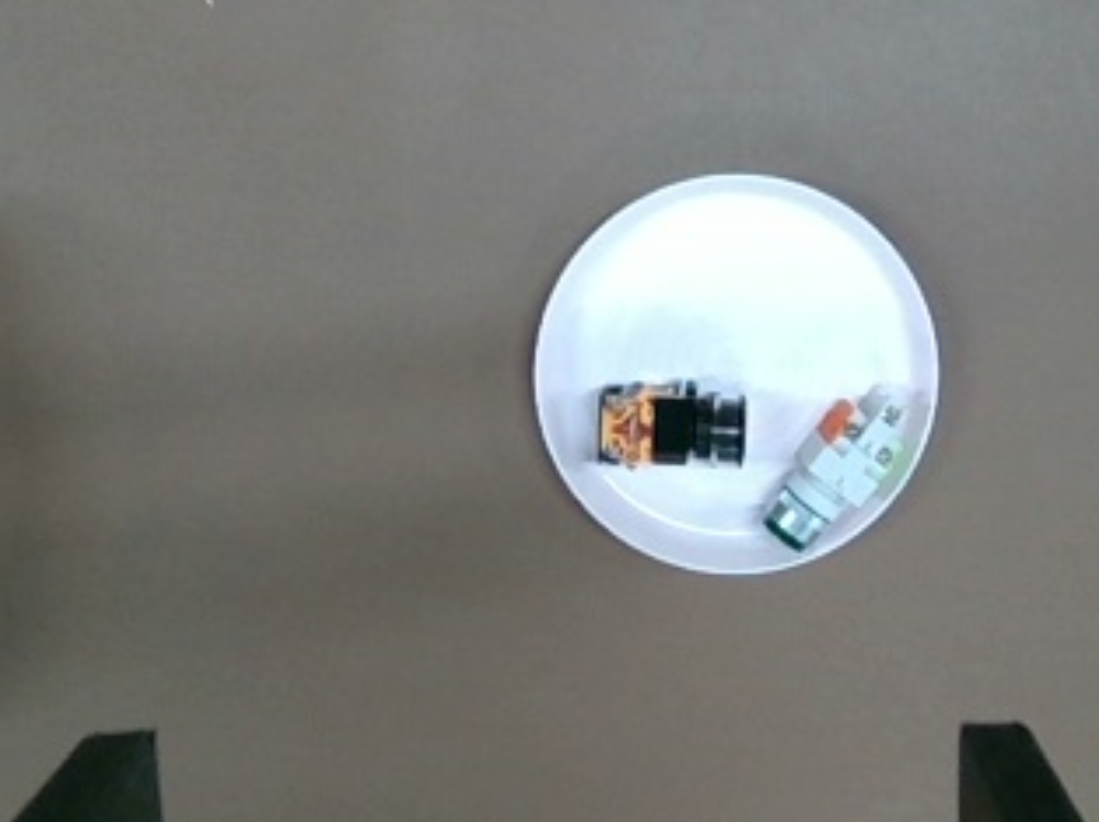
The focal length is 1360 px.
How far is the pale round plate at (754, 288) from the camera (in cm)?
62.4
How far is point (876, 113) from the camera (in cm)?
62.9
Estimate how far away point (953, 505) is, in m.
0.641
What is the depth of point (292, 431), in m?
0.640
